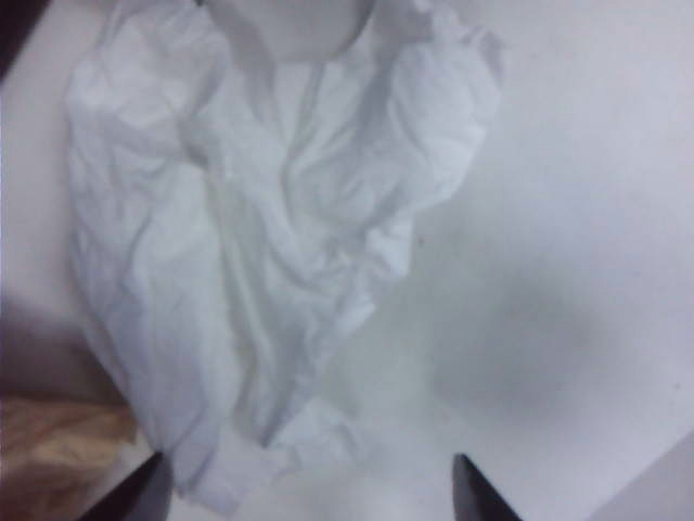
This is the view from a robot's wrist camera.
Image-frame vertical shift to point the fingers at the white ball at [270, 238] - Up.
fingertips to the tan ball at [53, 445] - 0.071 meters.
